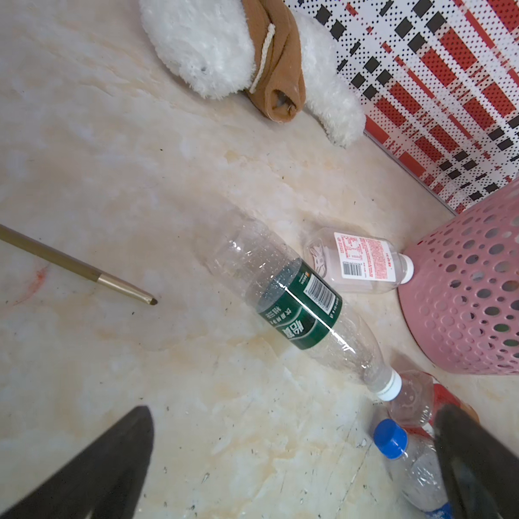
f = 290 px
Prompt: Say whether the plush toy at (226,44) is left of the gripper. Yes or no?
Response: yes

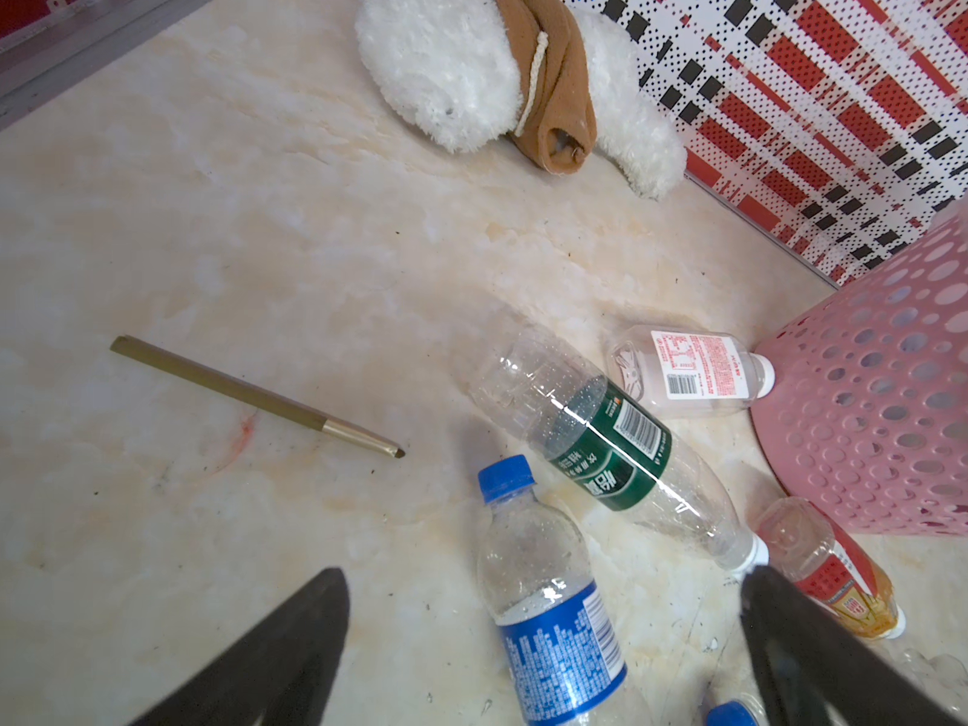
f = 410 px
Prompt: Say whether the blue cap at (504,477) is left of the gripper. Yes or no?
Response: yes

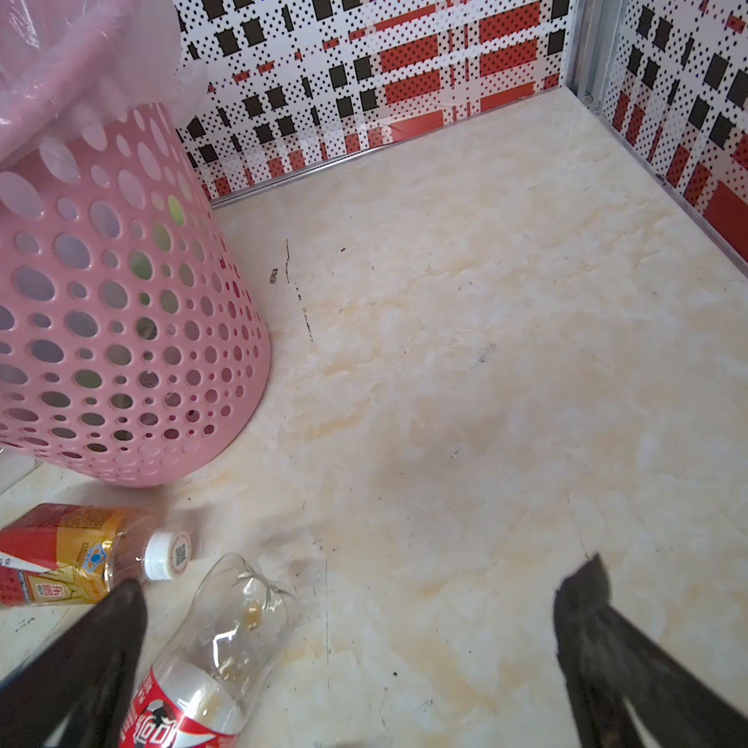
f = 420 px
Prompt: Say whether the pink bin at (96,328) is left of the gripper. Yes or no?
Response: yes

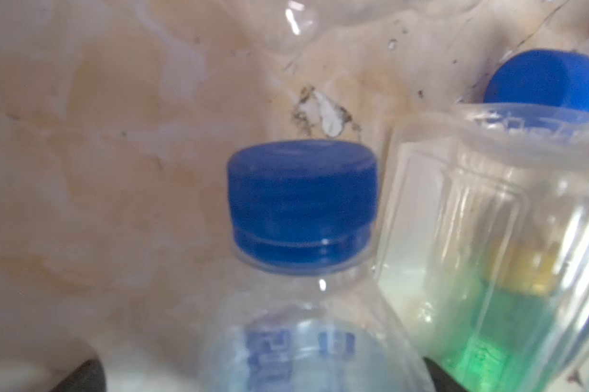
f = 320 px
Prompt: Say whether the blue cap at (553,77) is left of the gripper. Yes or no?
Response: no

